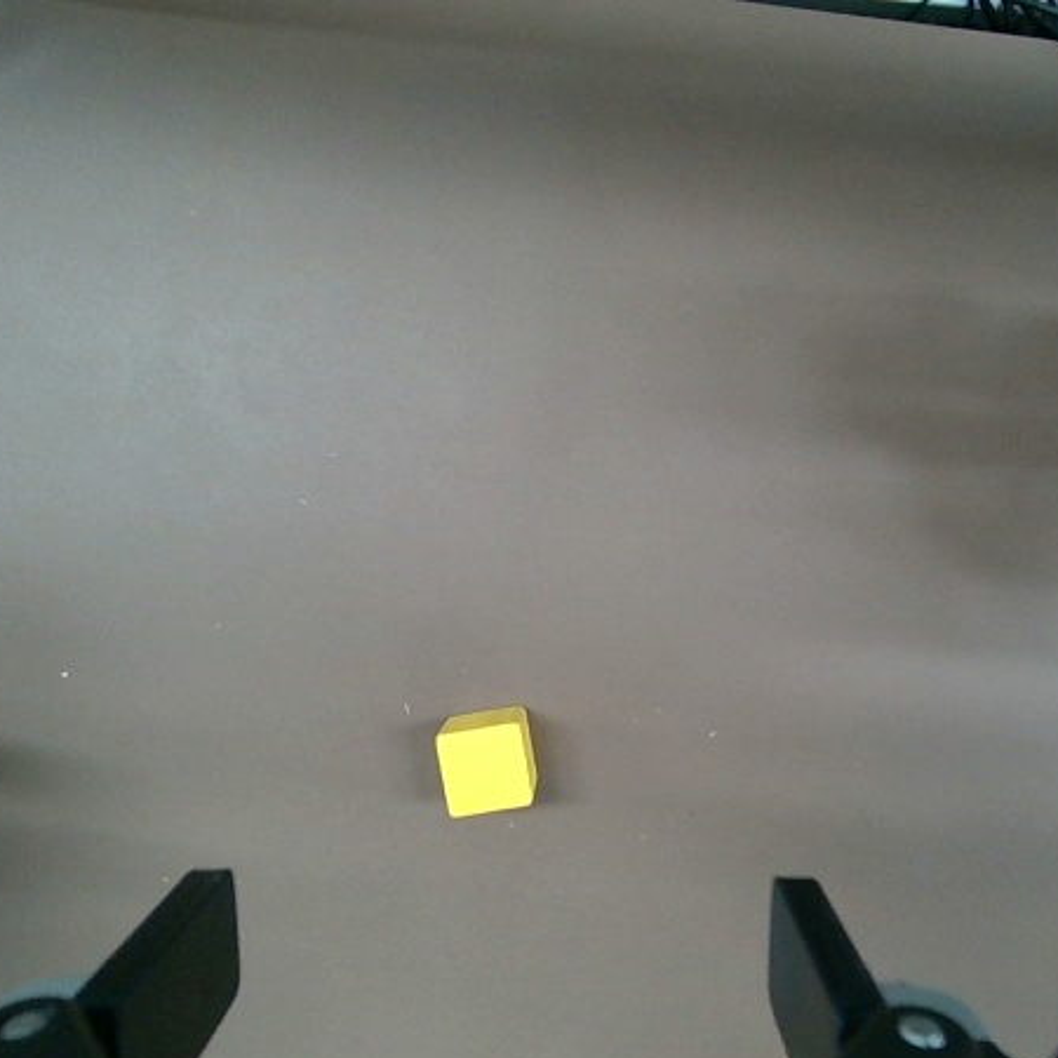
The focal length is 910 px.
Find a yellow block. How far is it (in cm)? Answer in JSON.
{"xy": [485, 751], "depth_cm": 51.7}
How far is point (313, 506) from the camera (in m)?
0.562
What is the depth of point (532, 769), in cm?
53.8
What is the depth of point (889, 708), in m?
0.560
